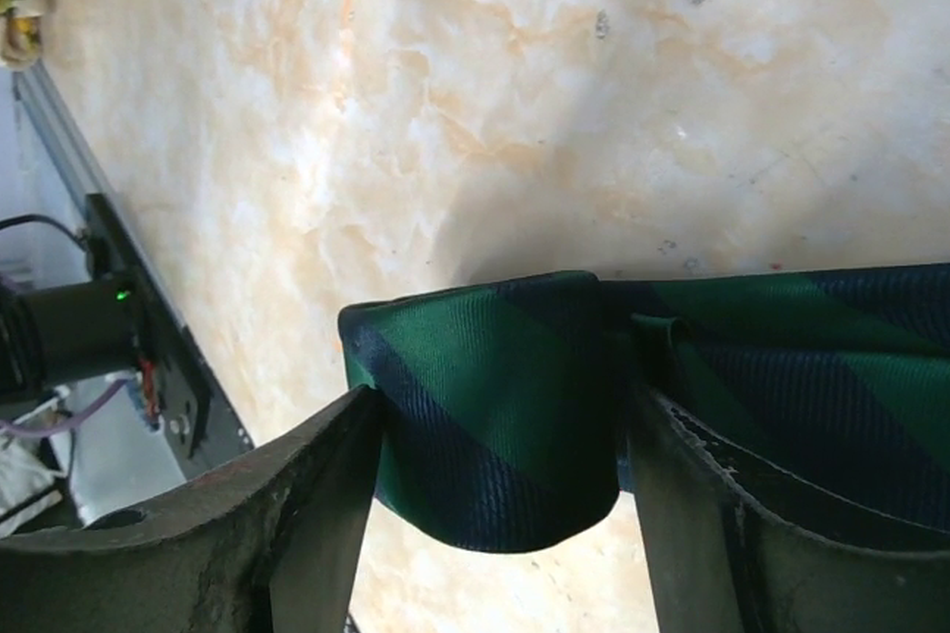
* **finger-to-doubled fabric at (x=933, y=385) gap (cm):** 8.6
